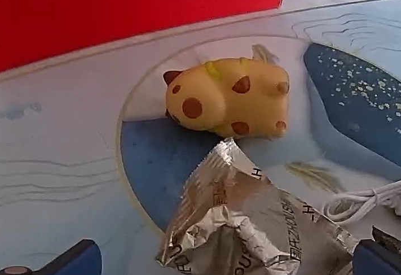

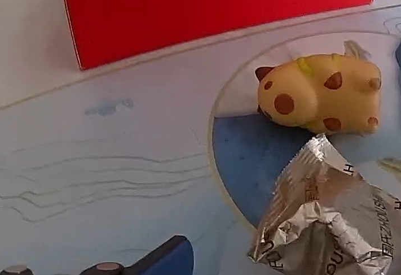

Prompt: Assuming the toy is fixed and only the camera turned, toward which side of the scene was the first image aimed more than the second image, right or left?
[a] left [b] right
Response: b

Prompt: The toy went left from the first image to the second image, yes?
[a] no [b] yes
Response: a

